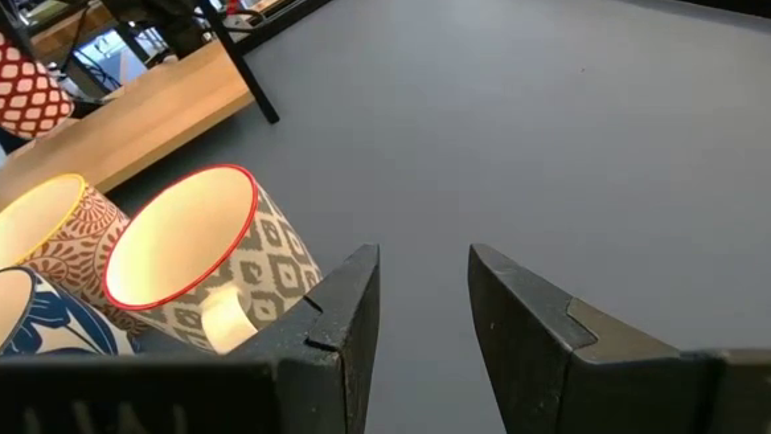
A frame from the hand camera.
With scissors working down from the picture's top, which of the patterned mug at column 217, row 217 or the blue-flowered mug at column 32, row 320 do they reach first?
the patterned mug
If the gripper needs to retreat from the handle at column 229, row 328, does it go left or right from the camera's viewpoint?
right
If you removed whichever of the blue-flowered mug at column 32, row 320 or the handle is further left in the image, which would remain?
the handle
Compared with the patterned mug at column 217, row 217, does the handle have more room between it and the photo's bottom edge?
no
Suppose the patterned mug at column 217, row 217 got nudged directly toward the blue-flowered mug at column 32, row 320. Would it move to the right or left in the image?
left
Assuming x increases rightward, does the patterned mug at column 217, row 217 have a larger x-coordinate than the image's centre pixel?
no
